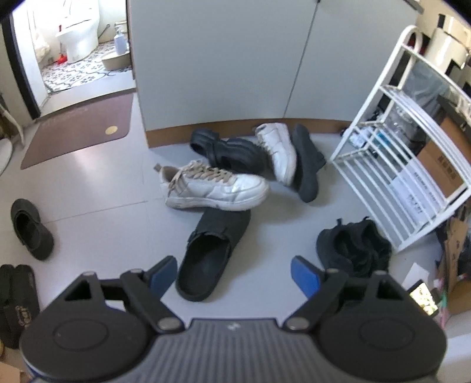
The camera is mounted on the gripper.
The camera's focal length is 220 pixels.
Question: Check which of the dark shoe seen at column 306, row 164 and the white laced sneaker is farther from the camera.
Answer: the dark shoe

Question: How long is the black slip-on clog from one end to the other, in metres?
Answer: about 0.236 metres

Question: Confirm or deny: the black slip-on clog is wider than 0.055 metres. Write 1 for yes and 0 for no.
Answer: 1

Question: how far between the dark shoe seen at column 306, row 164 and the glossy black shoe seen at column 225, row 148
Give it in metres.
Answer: about 0.253 metres

